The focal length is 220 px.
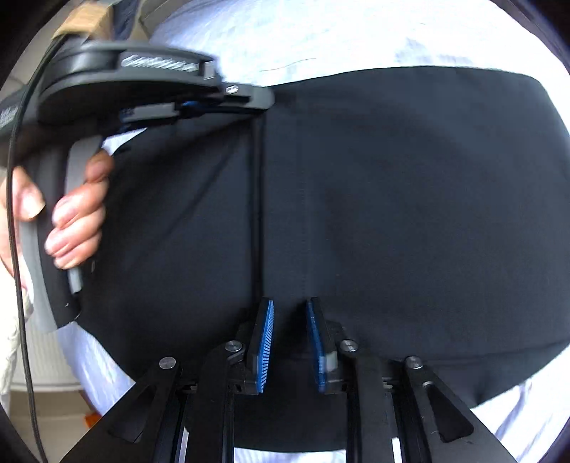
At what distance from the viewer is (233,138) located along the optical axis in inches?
5.85

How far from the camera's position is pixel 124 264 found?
0.167 metres

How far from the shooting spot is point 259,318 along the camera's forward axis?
0.100 metres

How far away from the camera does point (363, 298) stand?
11.2cm

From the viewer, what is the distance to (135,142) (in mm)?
189

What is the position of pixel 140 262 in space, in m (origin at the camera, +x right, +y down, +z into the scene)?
(-0.130, 0.018, 0.161)

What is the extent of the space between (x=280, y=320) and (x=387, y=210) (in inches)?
3.45

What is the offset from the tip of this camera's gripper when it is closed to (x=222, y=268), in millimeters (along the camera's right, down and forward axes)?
(-44, -20, 8)

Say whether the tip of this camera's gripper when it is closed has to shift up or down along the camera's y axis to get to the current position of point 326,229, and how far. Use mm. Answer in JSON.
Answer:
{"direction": "up", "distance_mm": 44}

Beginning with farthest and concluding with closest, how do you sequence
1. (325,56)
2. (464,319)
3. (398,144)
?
(325,56), (398,144), (464,319)

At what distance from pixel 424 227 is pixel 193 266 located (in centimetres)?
15.0

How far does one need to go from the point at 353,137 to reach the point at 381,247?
71mm

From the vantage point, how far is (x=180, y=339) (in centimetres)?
14.0

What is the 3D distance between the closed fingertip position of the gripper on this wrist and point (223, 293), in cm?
4.3

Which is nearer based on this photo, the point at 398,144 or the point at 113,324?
the point at 398,144

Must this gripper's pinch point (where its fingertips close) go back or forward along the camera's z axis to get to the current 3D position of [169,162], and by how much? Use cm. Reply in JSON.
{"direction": "forward", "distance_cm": 3.6}

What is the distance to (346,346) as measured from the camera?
7.8 cm

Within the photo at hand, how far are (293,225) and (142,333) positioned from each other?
16.4cm

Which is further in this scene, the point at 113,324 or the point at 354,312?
the point at 113,324

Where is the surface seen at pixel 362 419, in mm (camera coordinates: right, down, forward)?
(21, 49, 43)

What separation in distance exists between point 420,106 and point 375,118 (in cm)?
3.7

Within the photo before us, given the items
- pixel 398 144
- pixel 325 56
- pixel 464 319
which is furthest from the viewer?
pixel 325 56

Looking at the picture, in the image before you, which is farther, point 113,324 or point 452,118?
point 113,324

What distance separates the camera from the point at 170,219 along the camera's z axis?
156mm

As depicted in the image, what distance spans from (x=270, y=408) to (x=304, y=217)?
126mm

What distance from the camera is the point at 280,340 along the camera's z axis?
11.9 cm

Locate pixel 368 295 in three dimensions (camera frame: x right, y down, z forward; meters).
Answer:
(0.044, 0.029, 0.111)
